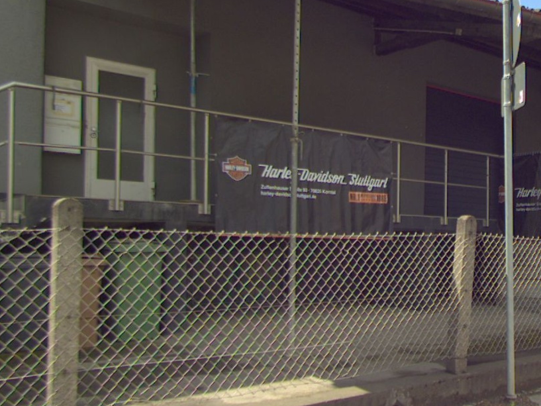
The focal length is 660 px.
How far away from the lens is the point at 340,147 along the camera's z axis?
9.03 meters

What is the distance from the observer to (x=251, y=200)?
8.31 m

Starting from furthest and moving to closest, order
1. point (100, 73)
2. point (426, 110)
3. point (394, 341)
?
point (426, 110)
point (100, 73)
point (394, 341)

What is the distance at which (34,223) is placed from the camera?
7.12 m

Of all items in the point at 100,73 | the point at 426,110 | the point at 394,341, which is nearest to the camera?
the point at 394,341

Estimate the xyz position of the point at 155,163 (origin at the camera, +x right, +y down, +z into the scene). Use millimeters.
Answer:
(-1587, -528, 10055)

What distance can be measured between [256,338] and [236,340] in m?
0.26

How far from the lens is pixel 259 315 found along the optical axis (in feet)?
30.3

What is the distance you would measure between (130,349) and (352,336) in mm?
2401

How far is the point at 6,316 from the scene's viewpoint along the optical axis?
22.8 ft

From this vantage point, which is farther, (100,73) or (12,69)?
(100,73)

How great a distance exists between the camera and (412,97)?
11939mm

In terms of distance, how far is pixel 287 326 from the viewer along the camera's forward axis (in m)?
8.25

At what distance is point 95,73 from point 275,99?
2.90 metres

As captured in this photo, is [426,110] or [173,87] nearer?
[173,87]

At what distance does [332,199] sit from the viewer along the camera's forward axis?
8910 millimetres

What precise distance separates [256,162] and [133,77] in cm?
410

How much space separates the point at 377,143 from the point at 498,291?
11.4ft

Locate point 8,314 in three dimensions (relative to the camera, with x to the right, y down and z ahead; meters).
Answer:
(-2.43, 1.03, 6.88)

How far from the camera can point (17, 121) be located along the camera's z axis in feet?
28.6

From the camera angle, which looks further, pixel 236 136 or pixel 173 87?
pixel 173 87

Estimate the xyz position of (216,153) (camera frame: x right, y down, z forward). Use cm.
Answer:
(-59, -55, 807)

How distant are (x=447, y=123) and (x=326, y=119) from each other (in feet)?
10.4
